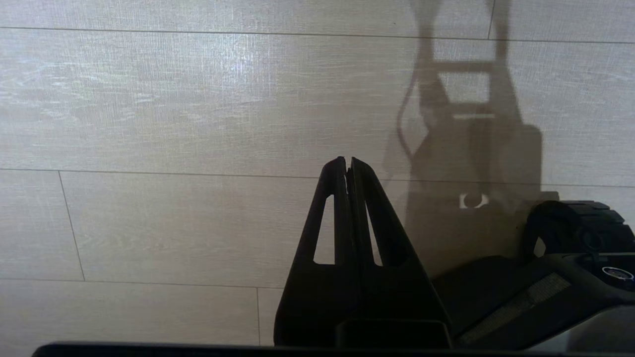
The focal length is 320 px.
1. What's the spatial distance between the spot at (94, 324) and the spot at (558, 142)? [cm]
82.0 centimeters
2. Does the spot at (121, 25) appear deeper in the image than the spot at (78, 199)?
no
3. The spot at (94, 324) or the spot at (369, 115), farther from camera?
the spot at (94, 324)
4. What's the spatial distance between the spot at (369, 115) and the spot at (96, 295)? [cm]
55.2 centimeters
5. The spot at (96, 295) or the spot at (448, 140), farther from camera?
the spot at (96, 295)
